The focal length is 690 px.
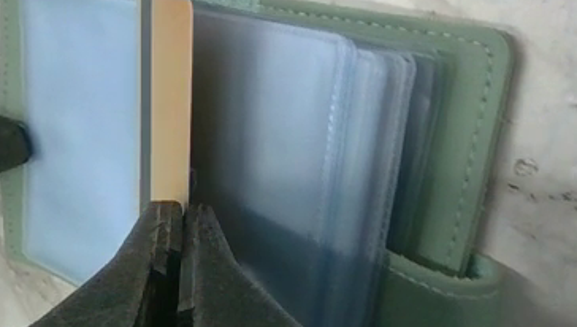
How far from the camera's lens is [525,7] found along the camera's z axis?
12.4 centimetres

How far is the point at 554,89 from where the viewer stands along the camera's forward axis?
0.123m

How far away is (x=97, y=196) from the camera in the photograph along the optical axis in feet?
0.644

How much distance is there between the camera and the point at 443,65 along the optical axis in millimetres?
132

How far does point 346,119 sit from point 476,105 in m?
0.024

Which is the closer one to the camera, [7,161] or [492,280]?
[492,280]

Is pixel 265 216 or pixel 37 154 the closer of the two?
pixel 265 216

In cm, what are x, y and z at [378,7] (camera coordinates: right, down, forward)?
(1.8, -3.2, 14.3)

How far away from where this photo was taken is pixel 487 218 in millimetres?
134

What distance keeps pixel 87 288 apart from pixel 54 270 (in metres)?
0.135

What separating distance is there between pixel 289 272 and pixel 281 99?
3.6 centimetres

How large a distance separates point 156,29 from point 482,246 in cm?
8.1

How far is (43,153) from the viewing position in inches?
8.23

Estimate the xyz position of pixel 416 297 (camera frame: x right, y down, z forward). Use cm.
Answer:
(2.4, 2.5, 13.6)

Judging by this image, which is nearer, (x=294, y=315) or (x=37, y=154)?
(x=294, y=315)

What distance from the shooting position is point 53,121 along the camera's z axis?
0.668 feet

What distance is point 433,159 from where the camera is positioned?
5.39 inches

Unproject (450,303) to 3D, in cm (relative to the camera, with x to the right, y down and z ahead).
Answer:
(2.9, 2.5, 13.1)

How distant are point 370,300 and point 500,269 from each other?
25 millimetres

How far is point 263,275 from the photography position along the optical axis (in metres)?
0.150
